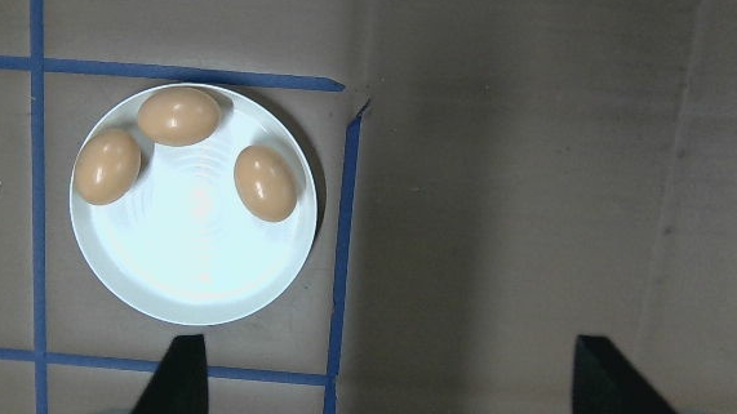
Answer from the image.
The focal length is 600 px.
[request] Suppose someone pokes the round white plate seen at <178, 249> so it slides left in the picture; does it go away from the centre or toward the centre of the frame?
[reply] Away from the centre
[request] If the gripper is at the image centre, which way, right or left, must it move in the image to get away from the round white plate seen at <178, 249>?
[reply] Right
